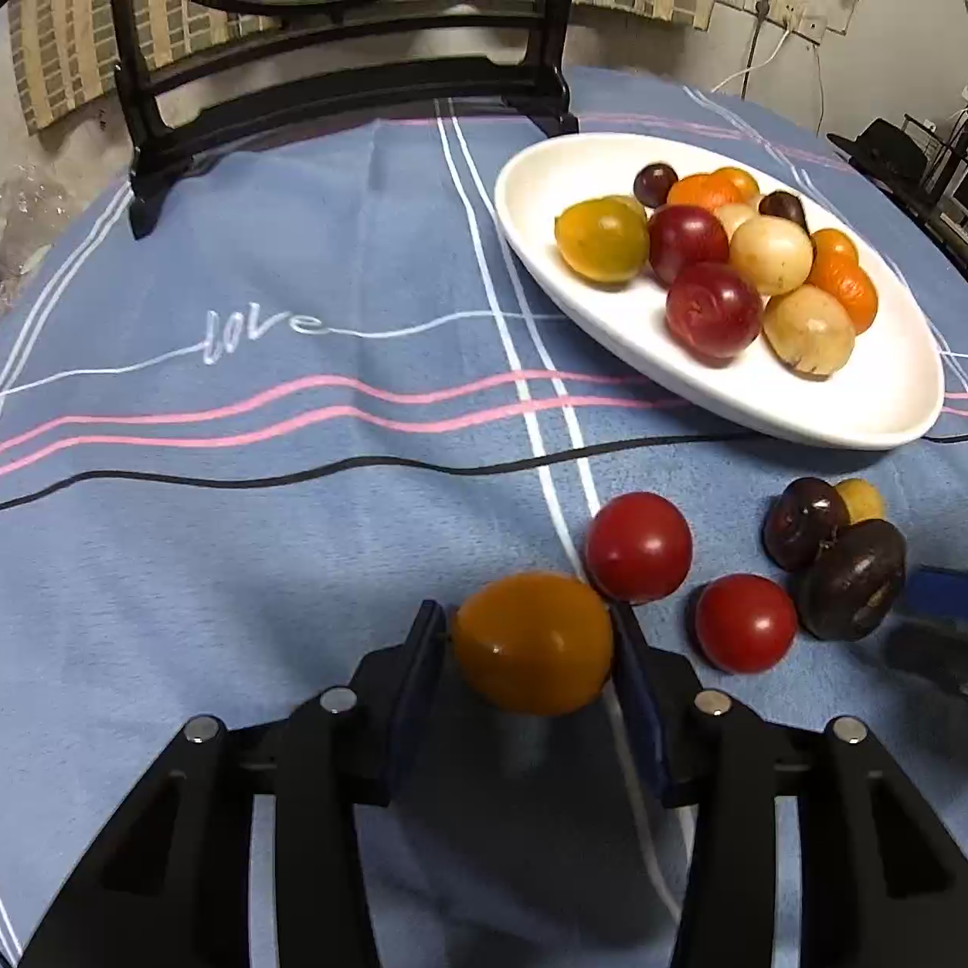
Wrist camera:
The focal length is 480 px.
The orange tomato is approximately 3.8 cm in width.
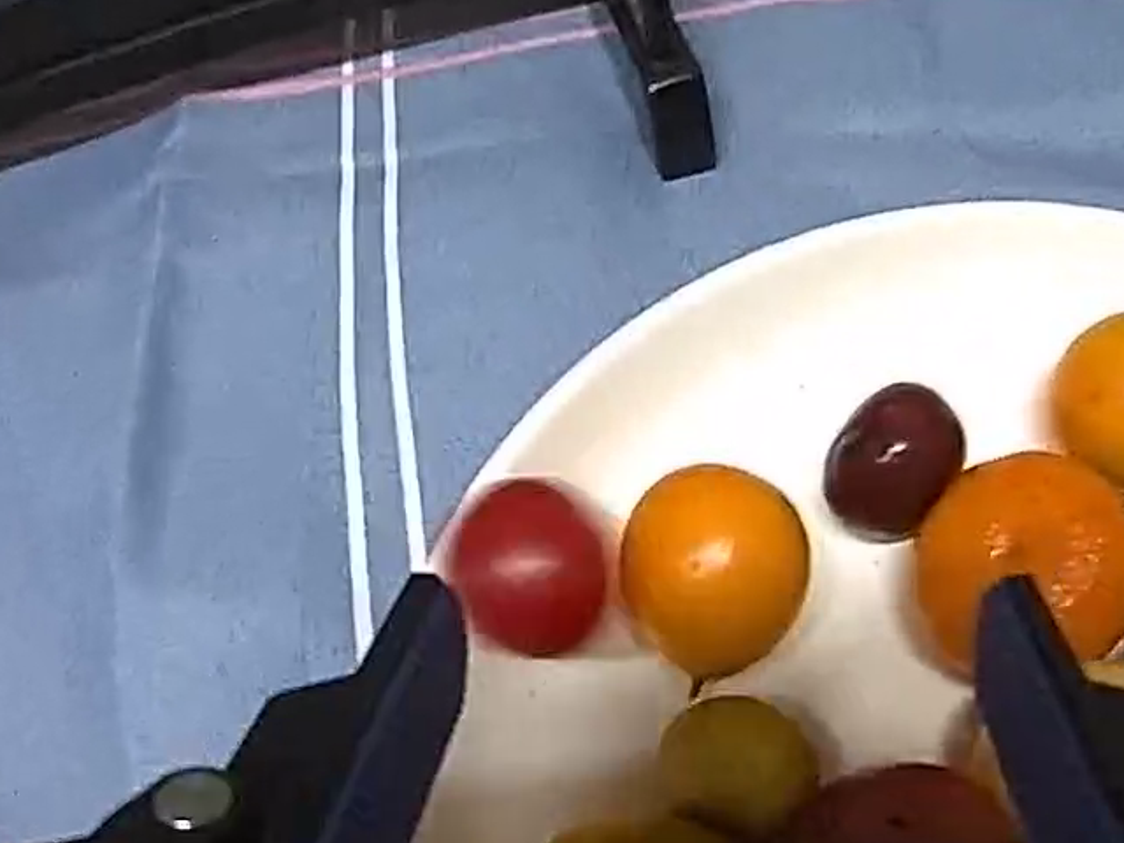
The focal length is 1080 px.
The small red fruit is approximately 2.9 cm in width.
